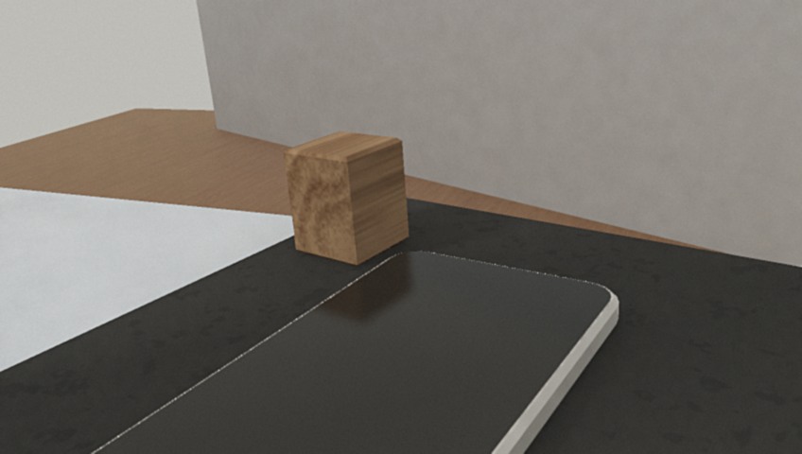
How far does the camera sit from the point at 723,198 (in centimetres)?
243.4

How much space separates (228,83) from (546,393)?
4.789 m

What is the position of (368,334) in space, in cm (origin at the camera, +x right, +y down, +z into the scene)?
(-0.9, 2.8, 18.7)

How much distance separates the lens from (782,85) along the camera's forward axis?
2192 millimetres

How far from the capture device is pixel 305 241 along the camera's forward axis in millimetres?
260

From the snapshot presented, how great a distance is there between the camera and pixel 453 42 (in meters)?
3.135

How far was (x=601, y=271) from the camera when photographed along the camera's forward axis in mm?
232

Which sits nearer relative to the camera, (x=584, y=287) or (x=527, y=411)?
(x=527, y=411)

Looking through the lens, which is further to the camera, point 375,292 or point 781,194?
point 781,194

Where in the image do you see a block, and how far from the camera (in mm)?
(347, 196), 239 mm

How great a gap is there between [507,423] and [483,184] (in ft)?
10.275

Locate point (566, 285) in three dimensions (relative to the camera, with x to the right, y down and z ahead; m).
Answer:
(0.048, 0.017, 0.206)

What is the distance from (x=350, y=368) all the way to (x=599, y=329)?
0.065 m

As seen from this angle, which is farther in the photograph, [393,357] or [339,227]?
[339,227]

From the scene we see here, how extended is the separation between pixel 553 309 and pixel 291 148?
0.361 ft

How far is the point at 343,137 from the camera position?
0.856ft

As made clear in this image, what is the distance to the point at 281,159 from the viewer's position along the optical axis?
409.1 centimetres

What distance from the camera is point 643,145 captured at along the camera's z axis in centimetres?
259.9
